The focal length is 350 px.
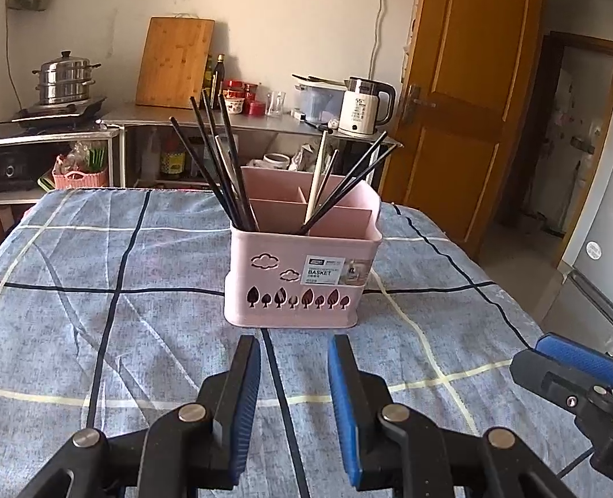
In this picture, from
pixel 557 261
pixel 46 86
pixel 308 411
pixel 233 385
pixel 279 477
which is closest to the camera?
pixel 233 385

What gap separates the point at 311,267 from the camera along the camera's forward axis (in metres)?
0.342

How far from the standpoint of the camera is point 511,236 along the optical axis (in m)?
2.871

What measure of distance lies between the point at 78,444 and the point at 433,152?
1.749 m

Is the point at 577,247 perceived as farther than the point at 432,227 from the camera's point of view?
Yes

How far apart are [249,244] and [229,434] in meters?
0.250

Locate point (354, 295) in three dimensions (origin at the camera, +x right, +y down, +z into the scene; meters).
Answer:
(0.052, 0.050, 0.374)

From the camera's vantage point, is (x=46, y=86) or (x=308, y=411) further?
(x=46, y=86)

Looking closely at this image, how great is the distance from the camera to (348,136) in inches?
51.79

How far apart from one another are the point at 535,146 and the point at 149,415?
3.650 m

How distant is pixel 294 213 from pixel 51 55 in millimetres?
1733

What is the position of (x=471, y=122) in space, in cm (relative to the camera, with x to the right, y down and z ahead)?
(82.8, -63.5, 155.3)

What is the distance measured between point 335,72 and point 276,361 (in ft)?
5.447

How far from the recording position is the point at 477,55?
4.499 ft

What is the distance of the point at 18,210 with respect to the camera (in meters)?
1.219

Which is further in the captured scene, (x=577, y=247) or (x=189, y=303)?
(x=577, y=247)

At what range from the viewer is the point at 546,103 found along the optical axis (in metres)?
2.587

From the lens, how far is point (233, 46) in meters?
1.454

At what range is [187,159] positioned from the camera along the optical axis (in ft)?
5.145

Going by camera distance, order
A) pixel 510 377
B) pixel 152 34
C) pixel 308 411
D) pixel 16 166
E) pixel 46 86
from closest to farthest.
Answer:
pixel 308 411
pixel 510 377
pixel 46 86
pixel 16 166
pixel 152 34

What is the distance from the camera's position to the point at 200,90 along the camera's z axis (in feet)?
4.730

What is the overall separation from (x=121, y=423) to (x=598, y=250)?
1.144 meters

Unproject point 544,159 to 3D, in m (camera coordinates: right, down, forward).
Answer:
(2.410, -0.914, 2.894)
